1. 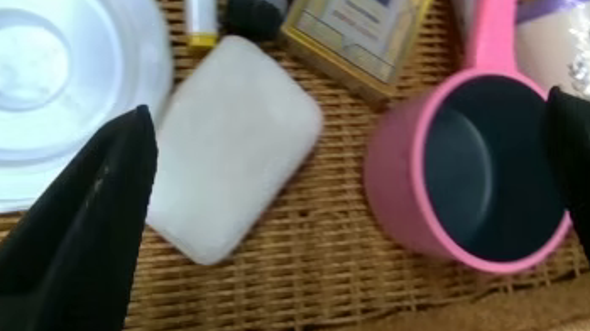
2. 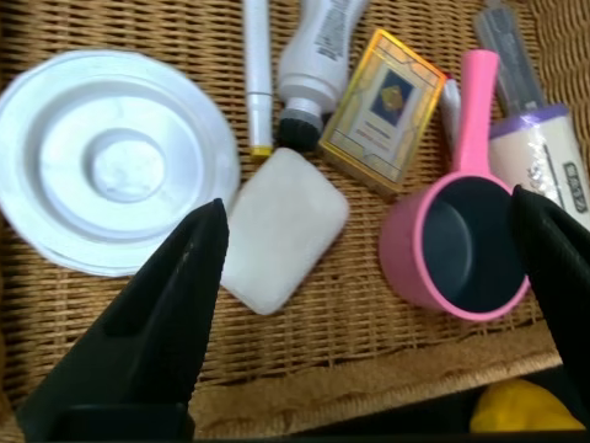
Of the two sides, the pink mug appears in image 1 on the right.
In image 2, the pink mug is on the right.
